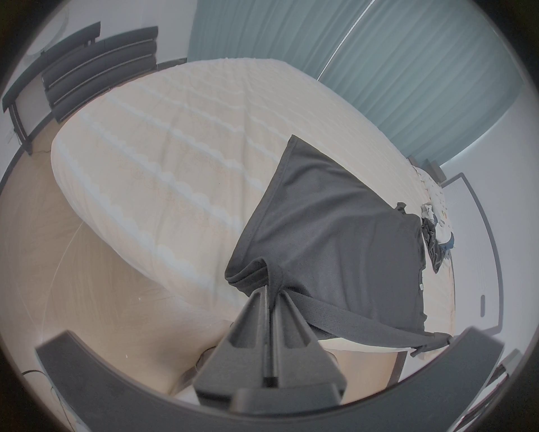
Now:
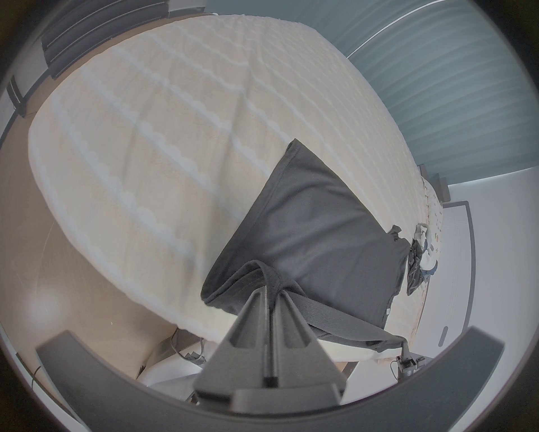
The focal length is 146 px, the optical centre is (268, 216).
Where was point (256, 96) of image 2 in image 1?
[255, 112]
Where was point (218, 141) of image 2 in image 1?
[235, 139]
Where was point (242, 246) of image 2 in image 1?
[269, 210]
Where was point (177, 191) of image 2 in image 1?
[209, 170]
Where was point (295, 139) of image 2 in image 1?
[292, 135]
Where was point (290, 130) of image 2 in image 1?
[286, 132]
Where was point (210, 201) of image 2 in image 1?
[236, 177]
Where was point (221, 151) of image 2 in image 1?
[239, 145]
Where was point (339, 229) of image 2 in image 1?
[347, 200]
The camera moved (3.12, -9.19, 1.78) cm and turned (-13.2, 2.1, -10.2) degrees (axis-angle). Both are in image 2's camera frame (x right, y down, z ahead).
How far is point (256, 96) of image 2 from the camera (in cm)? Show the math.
Same point in image 1: (255, 112)
Lens distortion: too large to triangulate
Estimated depth ≈ 21.4 cm
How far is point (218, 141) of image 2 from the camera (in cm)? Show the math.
Same point in image 1: (235, 139)
Lens distortion: too large to triangulate
Estimated depth ≈ 17.6 cm
